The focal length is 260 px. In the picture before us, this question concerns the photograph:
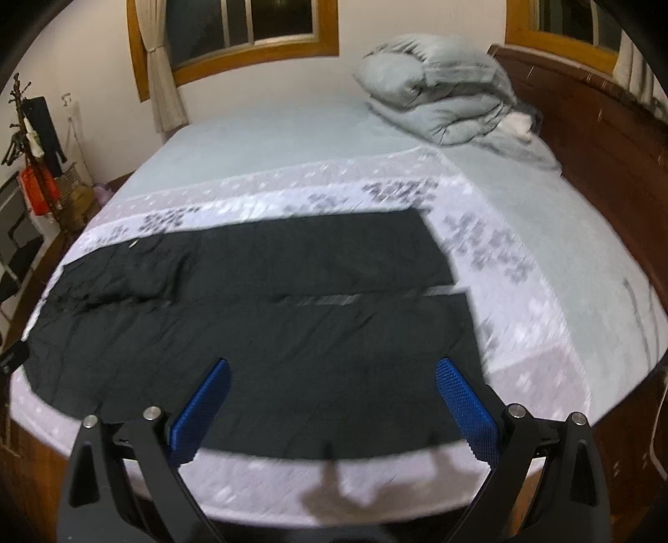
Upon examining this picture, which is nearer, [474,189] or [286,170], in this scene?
[474,189]

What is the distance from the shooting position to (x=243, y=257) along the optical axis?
409 millimetres

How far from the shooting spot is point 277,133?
934 mm

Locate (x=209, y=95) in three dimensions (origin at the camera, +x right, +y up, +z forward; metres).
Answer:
(-0.980, 1.482, 1.431)

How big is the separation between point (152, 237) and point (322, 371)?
48.2cm

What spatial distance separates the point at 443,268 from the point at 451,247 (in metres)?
0.073

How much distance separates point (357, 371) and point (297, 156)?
0.702 metres

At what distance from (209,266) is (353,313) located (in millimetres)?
255

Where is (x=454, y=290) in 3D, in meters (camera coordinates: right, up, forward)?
(0.183, -0.010, 0.360)

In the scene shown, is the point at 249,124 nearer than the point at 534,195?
No

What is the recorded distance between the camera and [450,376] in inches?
3.84

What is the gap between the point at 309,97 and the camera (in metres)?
1.593

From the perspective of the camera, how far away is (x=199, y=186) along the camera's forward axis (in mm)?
666

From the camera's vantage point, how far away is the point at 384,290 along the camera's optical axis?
35.5cm

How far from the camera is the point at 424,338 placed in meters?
0.304

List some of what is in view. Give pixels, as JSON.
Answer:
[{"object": "wooden headboard", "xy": [597, 138]}]

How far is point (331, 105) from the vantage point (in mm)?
1247

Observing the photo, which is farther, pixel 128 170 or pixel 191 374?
pixel 128 170
